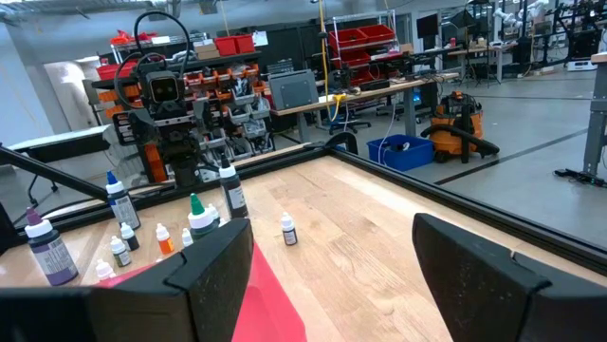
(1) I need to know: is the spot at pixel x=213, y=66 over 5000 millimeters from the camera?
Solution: No
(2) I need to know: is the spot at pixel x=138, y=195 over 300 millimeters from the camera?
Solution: Yes
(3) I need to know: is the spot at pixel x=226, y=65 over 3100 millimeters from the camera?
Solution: No
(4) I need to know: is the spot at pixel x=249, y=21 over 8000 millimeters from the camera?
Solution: No
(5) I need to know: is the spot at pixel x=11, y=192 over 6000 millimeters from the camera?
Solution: No
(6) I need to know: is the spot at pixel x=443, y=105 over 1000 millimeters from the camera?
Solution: Yes
